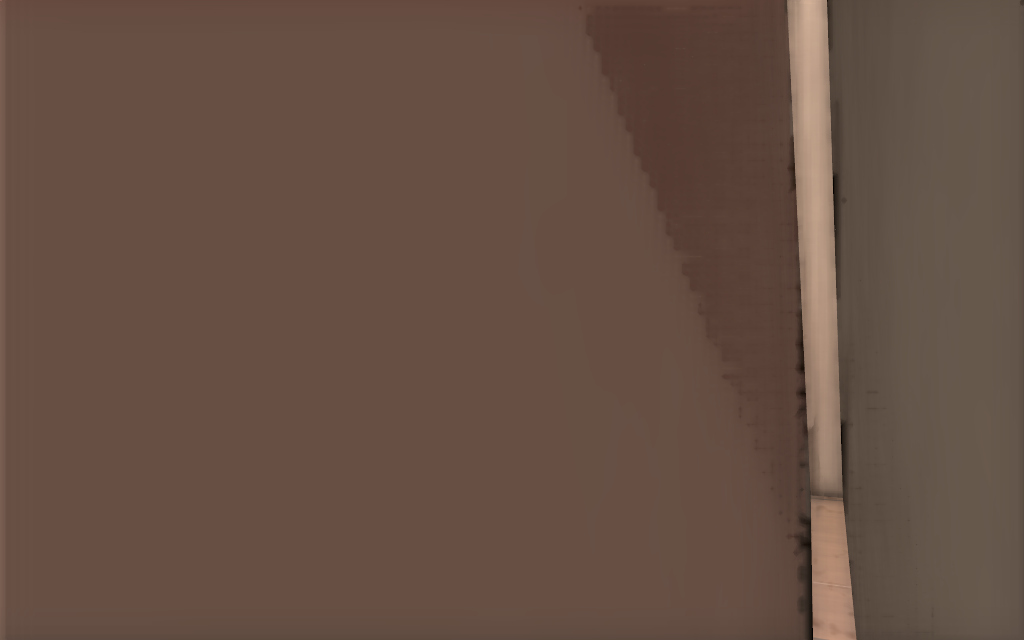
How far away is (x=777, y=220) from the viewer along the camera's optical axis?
429 millimetres

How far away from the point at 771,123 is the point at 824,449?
1.05m

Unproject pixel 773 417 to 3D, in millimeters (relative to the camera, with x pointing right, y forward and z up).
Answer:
(132, 310, -49)

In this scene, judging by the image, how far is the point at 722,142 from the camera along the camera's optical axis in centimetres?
16.5

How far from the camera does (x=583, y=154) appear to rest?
62mm

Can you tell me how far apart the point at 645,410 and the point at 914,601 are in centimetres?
32.0

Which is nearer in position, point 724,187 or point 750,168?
point 724,187

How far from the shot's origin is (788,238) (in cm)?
63.0

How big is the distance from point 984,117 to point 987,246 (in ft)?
0.10

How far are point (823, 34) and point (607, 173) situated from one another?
1.20 meters

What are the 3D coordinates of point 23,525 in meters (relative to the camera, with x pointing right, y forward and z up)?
(-0.014, 0.017, -0.006)

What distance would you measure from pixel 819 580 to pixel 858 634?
0.659ft

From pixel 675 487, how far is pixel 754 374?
0.14 meters

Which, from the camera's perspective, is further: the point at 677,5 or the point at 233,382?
the point at 677,5

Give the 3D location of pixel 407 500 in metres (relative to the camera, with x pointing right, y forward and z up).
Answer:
(-0.006, 0.033, -0.010)

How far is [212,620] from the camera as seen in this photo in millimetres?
23

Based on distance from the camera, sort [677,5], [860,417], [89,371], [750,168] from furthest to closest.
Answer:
1. [860,417]
2. [750,168]
3. [677,5]
4. [89,371]

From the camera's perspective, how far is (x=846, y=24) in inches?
23.73

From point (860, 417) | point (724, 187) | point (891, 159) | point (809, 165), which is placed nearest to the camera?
point (724, 187)

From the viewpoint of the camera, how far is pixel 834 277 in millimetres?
1150

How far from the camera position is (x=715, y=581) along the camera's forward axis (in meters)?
0.13

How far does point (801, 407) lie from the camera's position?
0.86m

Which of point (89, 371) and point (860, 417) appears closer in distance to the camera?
point (89, 371)
